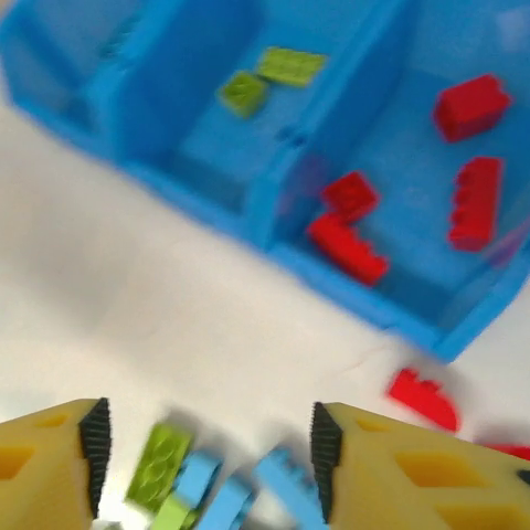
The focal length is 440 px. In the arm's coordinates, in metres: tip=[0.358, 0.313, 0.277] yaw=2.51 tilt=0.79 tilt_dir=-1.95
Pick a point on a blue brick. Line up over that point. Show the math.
Blue brick: pixel (193, 483)
Going straight down, the gripper lands at: (292, 402)
Offset right in the image ≈ -0.071 m
Offset up in the image ≈ -0.057 m
Image right, in the arm's axes = (cos(yaw), sin(yaw)) = (cos(2.51), sin(2.51)) = (-0.807, 0.590)
Image up, in the arm's axes = (-sin(yaw), cos(yaw)) = (-0.590, -0.807)
Move = offset right * image right + offset up * image up = -0.071 * (-0.807, 0.590) + (-0.057) * (-0.590, -0.807) = (0.091, 0.004) m
Goal = tip + move = (0.358, 0.313) + (0.091, 0.004) = (0.449, 0.317) m
Distance to move = sqrt(0.091^2 + 0.004^2) = 0.091 m
Already lined up (within 0.02 m)? 0.091 >= 0.02, so no
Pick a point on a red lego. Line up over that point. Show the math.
Red lego: pixel (470, 107)
Going straight down, the gripper lands at: (292, 402)
Offset right in the image ≈ 0.148 m
Offset up in the image ≈ 0.219 m
Image right, in the arm's axes = (cos(yaw), sin(yaw)) = (cos(2.51), sin(2.51)) = (-0.807, 0.590)
Image up, in the arm's axes = (-sin(yaw), cos(yaw)) = (-0.590, -0.807)
Move = offset right * image right + offset up * image up = 0.148 * (-0.807, 0.590) + 0.219 * (-0.590, -0.807) = (-0.249, -0.089) m
Goal = tip + move = (0.358, 0.313) + (-0.249, -0.089) = (0.109, 0.224) m
Distance to move = sqrt((-0.249)^2 + (-0.089)^2) = 0.264 m
Already lined up (within 0.02 m)? 0.264 >= 0.02, so no
